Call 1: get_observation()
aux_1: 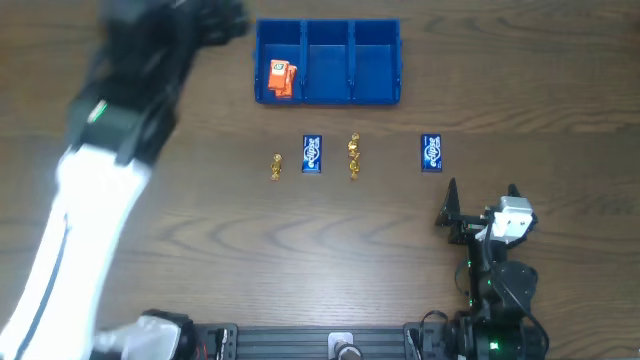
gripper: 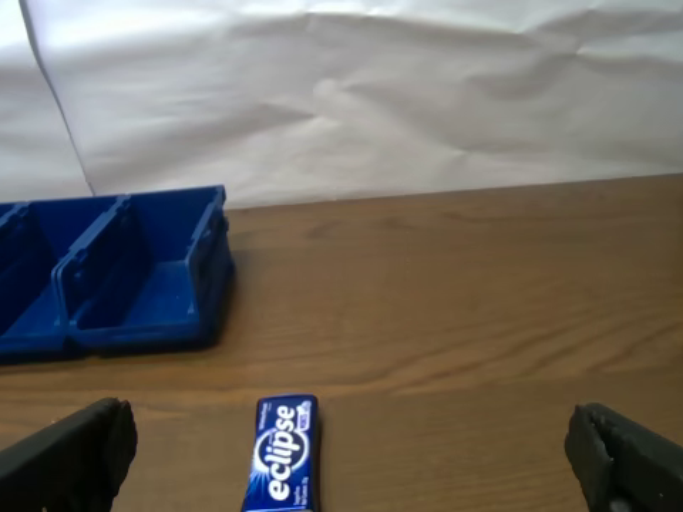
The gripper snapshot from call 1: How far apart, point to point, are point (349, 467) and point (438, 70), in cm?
about 45.1cm
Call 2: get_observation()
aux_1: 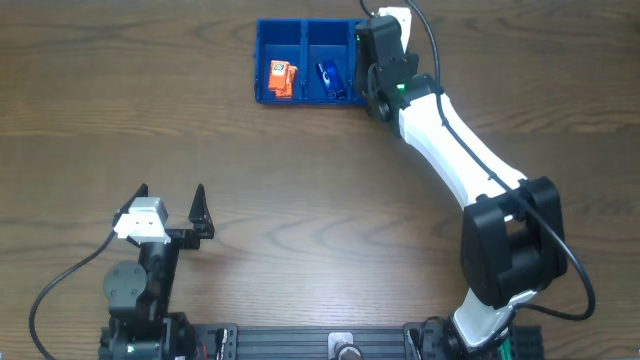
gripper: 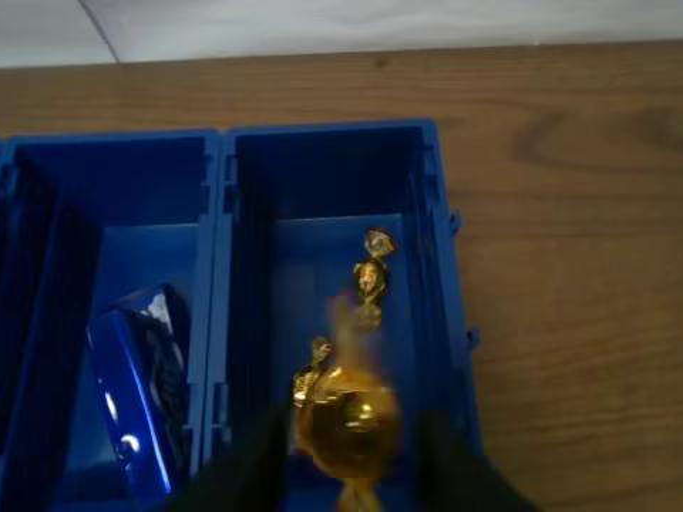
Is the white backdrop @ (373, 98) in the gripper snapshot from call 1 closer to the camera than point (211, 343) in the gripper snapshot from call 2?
no
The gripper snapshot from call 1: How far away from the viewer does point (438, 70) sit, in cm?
about 54.5cm
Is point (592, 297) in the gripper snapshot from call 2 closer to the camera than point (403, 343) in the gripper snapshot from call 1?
yes
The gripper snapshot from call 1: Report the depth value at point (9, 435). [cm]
about 31.6cm
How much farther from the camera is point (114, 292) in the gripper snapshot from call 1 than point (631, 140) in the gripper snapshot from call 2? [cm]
9.5cm
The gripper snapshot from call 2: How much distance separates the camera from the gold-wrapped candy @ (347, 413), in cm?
about 8.8cm
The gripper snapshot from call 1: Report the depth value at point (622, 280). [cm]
about 42.3cm
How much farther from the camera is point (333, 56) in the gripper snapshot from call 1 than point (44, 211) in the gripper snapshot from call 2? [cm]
30.0cm
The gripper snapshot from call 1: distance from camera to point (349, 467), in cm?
about 27.5cm
